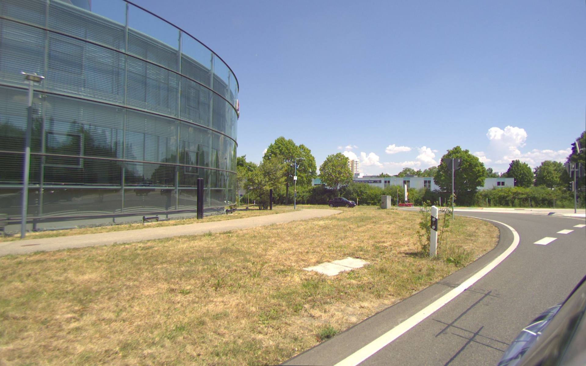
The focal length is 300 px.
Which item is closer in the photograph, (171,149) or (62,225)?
(62,225)

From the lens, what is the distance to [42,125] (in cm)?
1287

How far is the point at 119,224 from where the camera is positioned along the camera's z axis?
473 inches

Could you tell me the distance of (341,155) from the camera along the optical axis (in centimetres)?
7374

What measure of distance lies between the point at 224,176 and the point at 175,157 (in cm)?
519

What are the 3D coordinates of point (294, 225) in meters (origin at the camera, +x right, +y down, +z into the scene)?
(0.19, 1.61, 11.09)

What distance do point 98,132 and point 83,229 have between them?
20.2ft

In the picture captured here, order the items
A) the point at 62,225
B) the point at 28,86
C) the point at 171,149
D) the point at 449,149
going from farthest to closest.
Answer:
the point at 449,149, the point at 171,149, the point at 62,225, the point at 28,86

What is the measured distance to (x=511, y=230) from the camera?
9.82 metres

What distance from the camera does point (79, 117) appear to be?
1212 centimetres

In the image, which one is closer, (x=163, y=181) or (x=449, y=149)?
(x=163, y=181)

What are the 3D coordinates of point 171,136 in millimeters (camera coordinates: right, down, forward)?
(-5787, -2035, 14945)

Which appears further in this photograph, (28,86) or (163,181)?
(163,181)

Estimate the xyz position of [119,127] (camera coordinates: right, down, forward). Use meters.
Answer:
(-7.46, -2.18, 13.30)

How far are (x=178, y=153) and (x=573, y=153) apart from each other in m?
70.3

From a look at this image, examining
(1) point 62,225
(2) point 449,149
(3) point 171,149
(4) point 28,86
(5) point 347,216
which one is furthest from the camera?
(2) point 449,149

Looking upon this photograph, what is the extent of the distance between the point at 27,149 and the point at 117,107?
367cm

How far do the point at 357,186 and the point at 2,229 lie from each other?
6470cm

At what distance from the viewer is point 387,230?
970 centimetres

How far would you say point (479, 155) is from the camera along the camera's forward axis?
5867 centimetres

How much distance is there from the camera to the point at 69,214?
36.8 feet

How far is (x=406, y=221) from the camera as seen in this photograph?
12.3 m

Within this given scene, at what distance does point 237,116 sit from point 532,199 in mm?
44723
